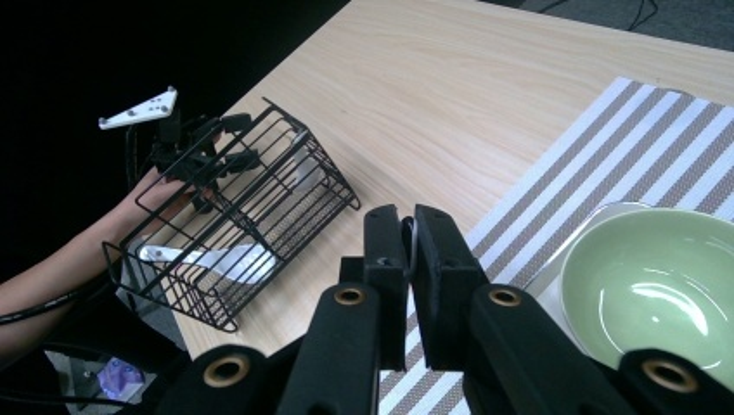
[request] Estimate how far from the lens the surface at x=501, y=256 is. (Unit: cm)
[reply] The camera sees the surface at x=501, y=256 at a depth of 34.3 cm.
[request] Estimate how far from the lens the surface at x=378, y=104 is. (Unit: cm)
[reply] The camera sees the surface at x=378, y=104 at a depth of 51.8 cm.
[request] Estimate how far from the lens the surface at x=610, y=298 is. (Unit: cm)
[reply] The camera sees the surface at x=610, y=298 at a depth of 27.3 cm.
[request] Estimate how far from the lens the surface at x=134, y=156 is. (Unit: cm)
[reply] The camera sees the surface at x=134, y=156 at a depth of 47.2 cm.
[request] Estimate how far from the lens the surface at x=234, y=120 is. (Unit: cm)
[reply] The camera sees the surface at x=234, y=120 at a depth of 51.4 cm.
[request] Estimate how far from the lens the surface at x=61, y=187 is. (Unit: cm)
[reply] The camera sees the surface at x=61, y=187 at a depth of 98.6 cm.
